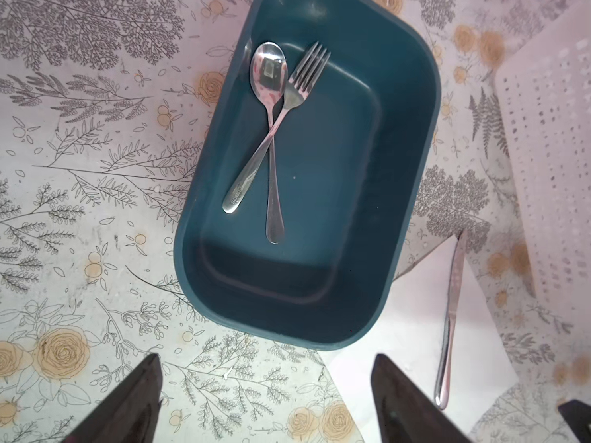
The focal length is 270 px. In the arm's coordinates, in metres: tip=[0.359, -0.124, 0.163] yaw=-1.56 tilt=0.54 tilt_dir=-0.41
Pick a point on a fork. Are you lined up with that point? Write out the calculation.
Fork: at (253, 164)
Going straight down, the gripper lands at: (225, 282)
Error right in the image ~ 0.025 m
Error up in the image ~ 0.098 m
Image right, in the arm's axes = (cos(yaw), sin(yaw)) = (cos(-1.56), sin(-1.56)) = (0.011, -1.000)
Image up, in the arm's axes = (-sin(yaw), cos(yaw)) = (1.000, 0.011)
Move = error right * image right + error up * image up = 0.025 * (0.011, -1.000) + 0.098 * (1.000, 0.011) = (0.098, -0.024) m
New position = tip + move = (0.359, -0.124) + (0.098, -0.024) = (0.457, -0.148) m
Length of the move = sqrt(0.098**2 + (-0.024)**2) = 0.101 m
Lined up (within 0.02 m)? 0.101 >= 0.02, so no
